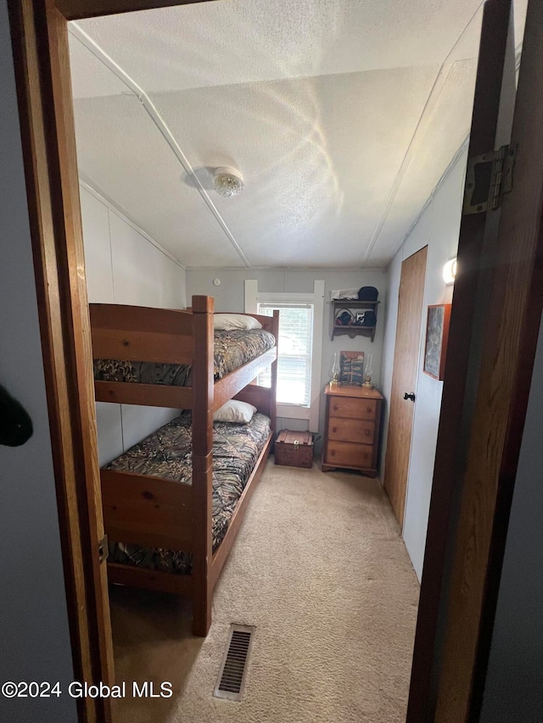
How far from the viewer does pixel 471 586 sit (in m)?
0.53

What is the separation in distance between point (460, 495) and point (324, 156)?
1628 mm

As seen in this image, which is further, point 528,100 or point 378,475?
point 378,475

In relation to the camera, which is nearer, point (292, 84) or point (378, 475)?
point (292, 84)

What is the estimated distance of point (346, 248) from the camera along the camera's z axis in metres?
2.70

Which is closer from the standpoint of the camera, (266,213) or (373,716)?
(373,716)

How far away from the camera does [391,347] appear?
109 inches

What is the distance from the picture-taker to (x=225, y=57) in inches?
39.5

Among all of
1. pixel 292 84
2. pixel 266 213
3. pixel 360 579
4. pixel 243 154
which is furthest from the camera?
pixel 266 213

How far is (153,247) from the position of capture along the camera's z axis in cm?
270

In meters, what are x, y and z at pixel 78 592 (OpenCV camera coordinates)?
(-0.47, 0.56, 0.69)

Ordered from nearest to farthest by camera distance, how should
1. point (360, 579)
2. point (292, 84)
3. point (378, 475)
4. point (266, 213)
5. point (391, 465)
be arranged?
point (292, 84), point (360, 579), point (266, 213), point (391, 465), point (378, 475)

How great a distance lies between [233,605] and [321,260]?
2904mm

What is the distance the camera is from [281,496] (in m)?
2.64

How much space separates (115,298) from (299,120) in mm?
1757

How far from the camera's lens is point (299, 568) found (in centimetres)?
187

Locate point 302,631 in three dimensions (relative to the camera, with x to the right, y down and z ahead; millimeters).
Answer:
(160, 1397, 1478)

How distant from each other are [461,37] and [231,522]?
7.66 ft

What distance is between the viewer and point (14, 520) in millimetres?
660

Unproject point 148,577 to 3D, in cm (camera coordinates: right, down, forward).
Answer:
(-64, 112, 148)

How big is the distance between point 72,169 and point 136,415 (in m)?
2.17

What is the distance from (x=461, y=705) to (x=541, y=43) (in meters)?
1.16

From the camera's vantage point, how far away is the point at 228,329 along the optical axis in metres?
2.54
